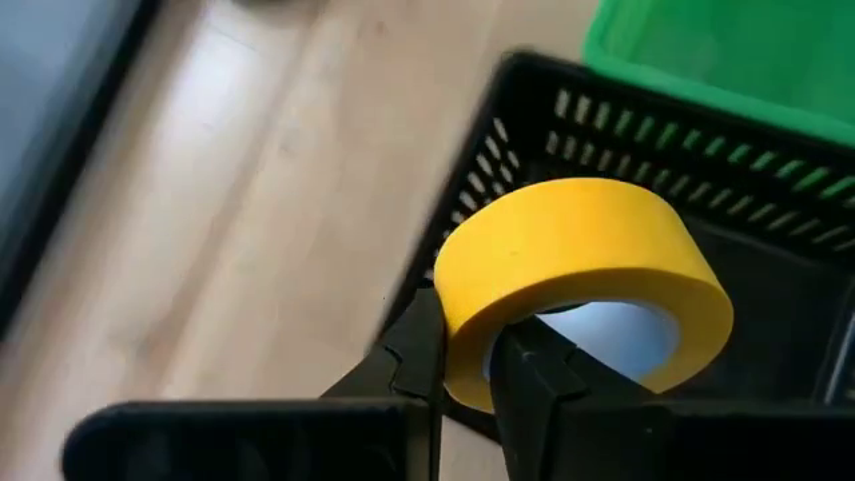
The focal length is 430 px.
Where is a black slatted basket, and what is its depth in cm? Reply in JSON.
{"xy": [536, 127], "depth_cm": 16.4}
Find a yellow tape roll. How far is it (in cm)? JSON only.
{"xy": [580, 267], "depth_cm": 7.7}
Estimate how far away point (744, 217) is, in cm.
15.6
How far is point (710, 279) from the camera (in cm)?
8.4
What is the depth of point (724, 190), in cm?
14.9
